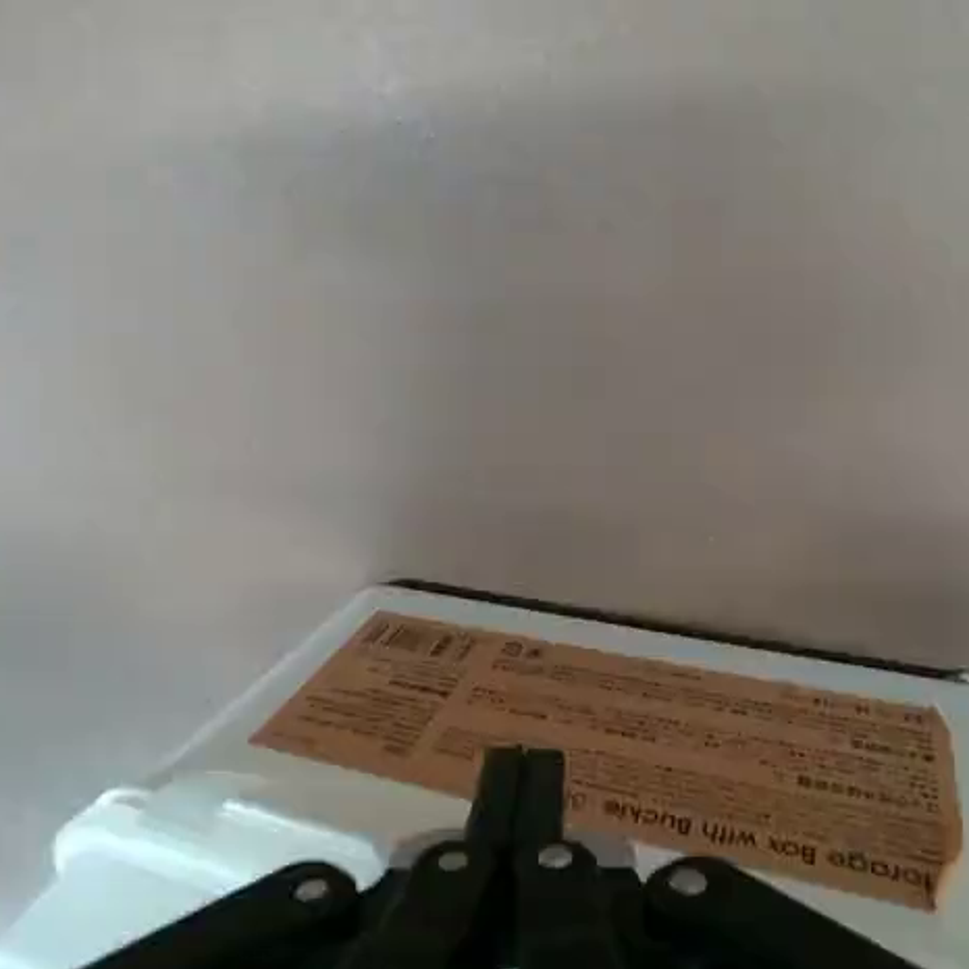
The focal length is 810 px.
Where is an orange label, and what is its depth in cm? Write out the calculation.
Pixel: (633, 724)
Edge pixels: (326, 662), (960, 817)
Span in the image = √((960 − 326)² + (817 − 662)²) = 653 px
True span ≈ 15.4 cm
Depth = focal length × true span / span in the image = 810 × 15.4 / 653 = 19.1 cm
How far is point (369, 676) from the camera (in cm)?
20.6
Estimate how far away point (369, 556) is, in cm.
26.1
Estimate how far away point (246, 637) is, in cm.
29.8
